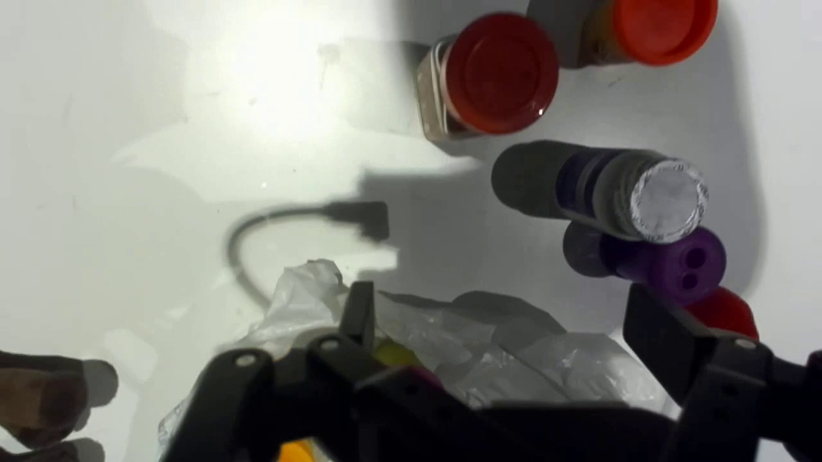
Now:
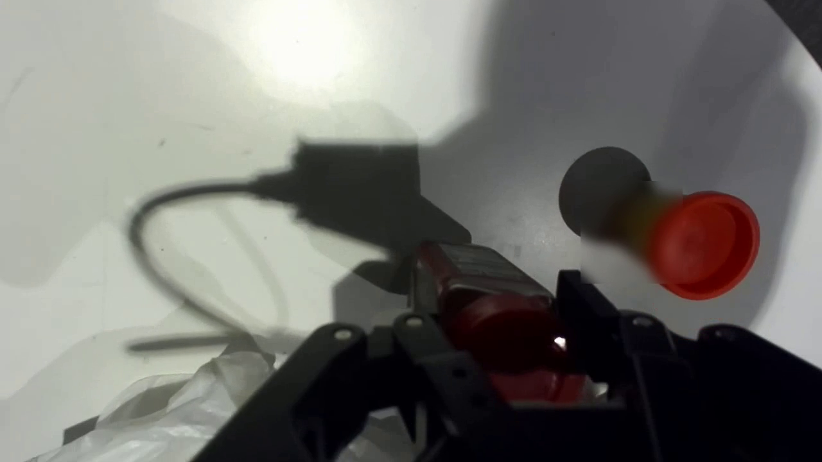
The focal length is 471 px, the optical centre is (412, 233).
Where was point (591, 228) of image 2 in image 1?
[570, 58]
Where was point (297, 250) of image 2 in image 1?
[325, 172]
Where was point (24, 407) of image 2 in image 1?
[163, 381]
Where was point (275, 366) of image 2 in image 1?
[345, 281]
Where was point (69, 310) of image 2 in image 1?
[168, 288]
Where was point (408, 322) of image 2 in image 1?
on the gripper
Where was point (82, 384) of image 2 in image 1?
[200, 347]
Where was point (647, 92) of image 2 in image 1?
out of view
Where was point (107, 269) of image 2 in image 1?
[184, 243]
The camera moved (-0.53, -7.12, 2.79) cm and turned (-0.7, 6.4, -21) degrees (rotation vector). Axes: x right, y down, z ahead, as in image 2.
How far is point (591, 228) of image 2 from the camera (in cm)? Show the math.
Match in image 1: (570, 58)
Lens distortion: small
Without the rotation = (570, 58) rotated by (0.7, -6.4, 21) degrees = (566, 115)
Parallax in y = 115 - 228 = -113 px
Pixels from centre = 115 - 233 = -118 px
Depth = (focal length · move down - pixels from centre · move ahead) / parallax = (471 · (-7.12) - (-118) · 2.79) / (-113) = (-3353.52 - (-329.22)) / (-113) = -3024.3 / (-113) = 26.8 cm
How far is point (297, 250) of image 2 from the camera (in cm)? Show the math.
Match in image 1: (325, 172)
Lens distortion: small
Without the rotation = (325, 172) rotated by (0.7, -6.4, 21) degrees = (300, 127)
Parallax in y = 127 - 250 = -123 px
Pixels from centre = 127 - 233 = -106 px
Depth = (focal length · move down - pixels from centre · move ahead) / parallax = (471 · (-7.12) - (-106) · 2.79) / (-123) = (-3353.52 - (-295.74)) / (-123) = -3057.78 / (-123) = 24.9 cm
